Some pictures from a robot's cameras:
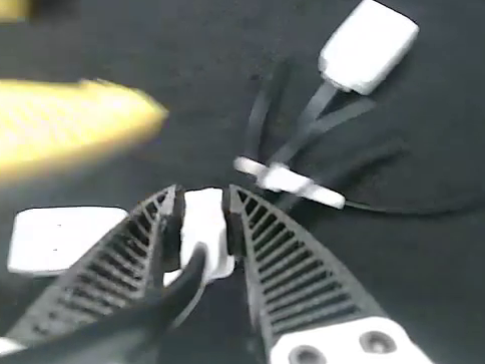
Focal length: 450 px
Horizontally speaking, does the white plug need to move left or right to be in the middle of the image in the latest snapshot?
Left
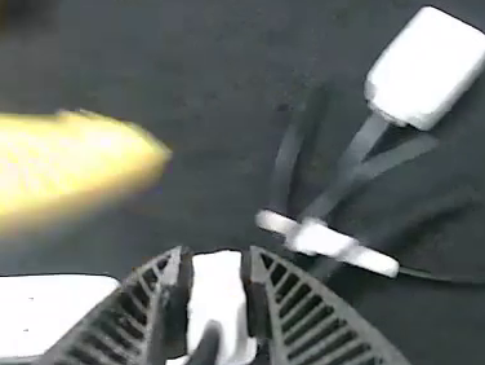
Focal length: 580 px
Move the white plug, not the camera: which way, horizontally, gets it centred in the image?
Left
